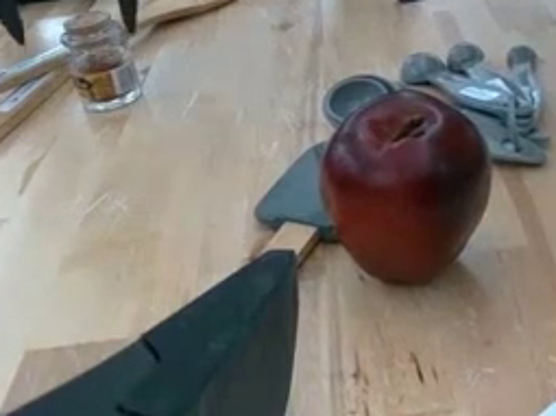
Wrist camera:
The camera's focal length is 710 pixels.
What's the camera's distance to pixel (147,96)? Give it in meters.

The depth is 0.509 meters.

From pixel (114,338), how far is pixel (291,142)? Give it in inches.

Somewhere around 6.4 inches.

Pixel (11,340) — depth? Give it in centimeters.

Close to 31.8 centimeters.

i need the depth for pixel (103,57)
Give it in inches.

About 19.2 inches.

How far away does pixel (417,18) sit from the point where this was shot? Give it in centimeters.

I'd estimate 54.6 centimeters.

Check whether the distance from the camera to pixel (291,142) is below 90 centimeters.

yes

